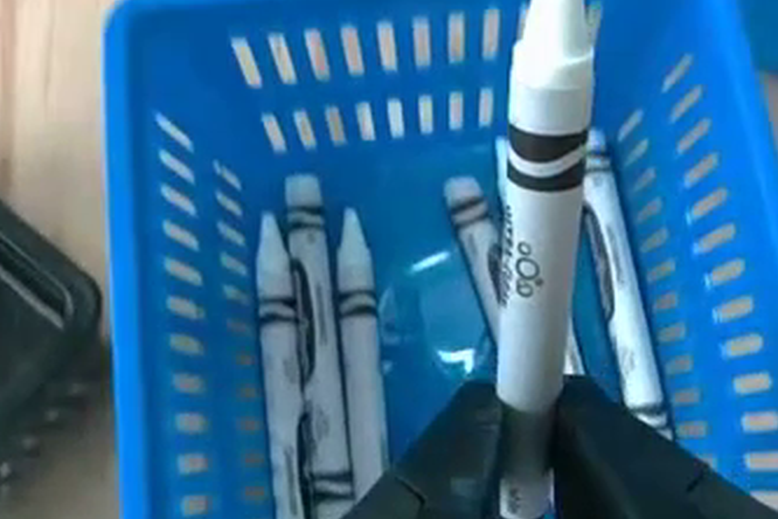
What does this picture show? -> A dark gripper holds a white crayon above a blue plastic basket with more white crayons in it.
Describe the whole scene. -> A blue plastic basket with slotted sides sits on a light wooden surface, with several white crayons lying inside it. A black gripper holds another white crayon upright over the basket. Part of a dark object is visible at the left edge.
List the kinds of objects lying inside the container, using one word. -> Crayons
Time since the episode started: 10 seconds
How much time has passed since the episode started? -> 10 seconds have passed since the episode started.
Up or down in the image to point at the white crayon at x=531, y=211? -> Up
